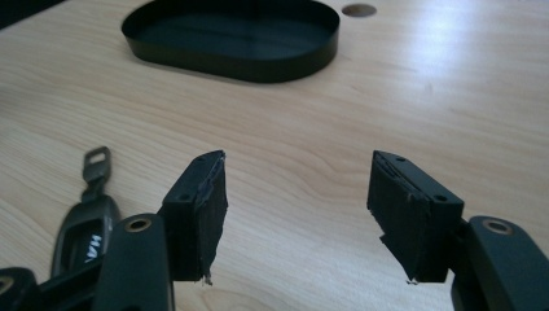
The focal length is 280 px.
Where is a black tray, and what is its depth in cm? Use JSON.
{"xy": [249, 40], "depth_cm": 36.9}
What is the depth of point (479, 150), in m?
0.225
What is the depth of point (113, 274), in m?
0.053
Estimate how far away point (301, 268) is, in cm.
17.6
